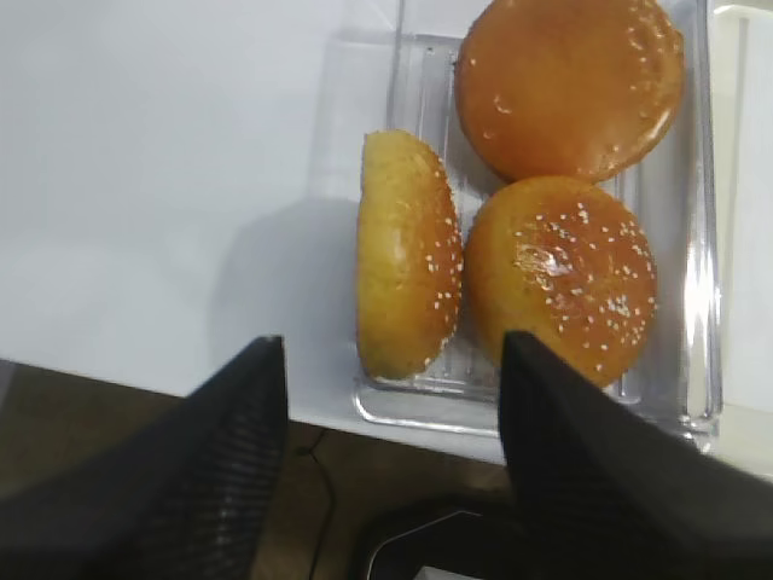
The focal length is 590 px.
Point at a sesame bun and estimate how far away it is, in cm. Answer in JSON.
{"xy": [570, 83], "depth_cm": 25.3}
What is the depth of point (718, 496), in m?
0.063
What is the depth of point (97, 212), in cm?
28.5
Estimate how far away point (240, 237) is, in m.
0.283
